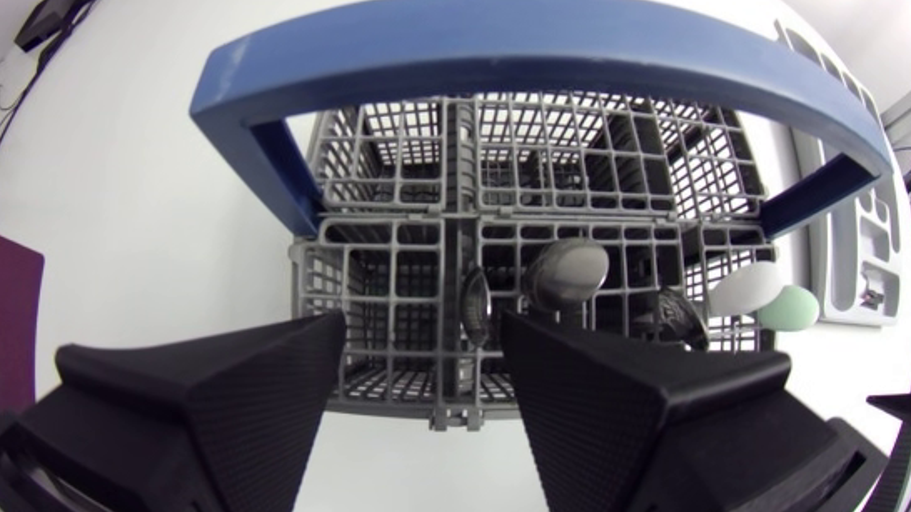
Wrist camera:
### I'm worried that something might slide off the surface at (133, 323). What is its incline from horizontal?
0°

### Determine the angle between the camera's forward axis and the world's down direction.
11°

